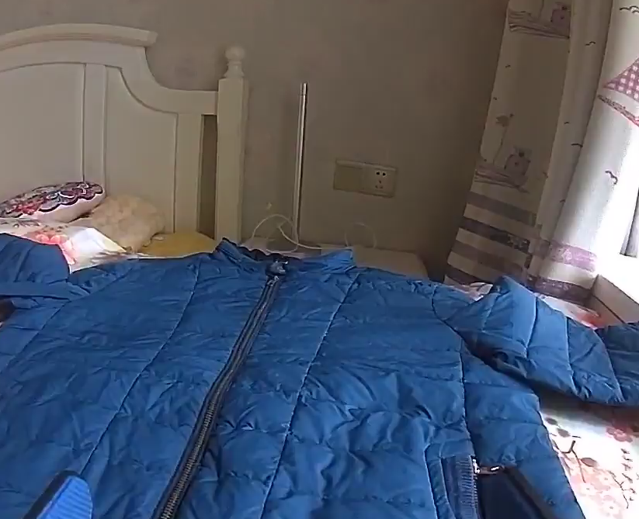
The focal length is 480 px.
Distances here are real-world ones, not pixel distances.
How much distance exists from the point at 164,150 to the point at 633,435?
1.271 metres

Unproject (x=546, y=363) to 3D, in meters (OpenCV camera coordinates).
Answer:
(0.188, 0.078, 0.354)

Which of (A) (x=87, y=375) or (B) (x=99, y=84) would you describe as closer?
(A) (x=87, y=375)

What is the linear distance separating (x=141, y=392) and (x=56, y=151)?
1.289 meters

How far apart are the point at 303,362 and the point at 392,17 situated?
113.7 centimetres

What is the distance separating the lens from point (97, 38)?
3.909 feet

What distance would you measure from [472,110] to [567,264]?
0.724m

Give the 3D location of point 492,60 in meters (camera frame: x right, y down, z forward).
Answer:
(0.476, -0.564, 1.183)

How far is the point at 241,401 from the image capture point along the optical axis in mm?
284

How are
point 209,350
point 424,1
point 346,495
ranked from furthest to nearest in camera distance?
point 424,1 → point 209,350 → point 346,495

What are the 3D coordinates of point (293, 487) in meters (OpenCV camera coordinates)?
(-0.012, 0.112, 0.216)

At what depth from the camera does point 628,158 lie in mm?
556

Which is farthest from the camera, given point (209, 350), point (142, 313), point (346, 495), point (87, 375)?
point (142, 313)

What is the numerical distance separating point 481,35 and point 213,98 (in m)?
0.751

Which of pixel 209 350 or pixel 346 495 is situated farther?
pixel 209 350

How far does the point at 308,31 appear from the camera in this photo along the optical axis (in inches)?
47.19

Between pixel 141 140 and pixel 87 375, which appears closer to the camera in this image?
pixel 87 375

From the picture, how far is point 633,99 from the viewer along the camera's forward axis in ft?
1.706

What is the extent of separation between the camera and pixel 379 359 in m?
0.351

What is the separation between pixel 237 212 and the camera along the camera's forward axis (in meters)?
1.319

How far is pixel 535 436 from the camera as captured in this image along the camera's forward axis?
26.5cm

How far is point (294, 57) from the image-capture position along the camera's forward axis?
1.222m

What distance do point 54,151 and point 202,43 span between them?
552mm
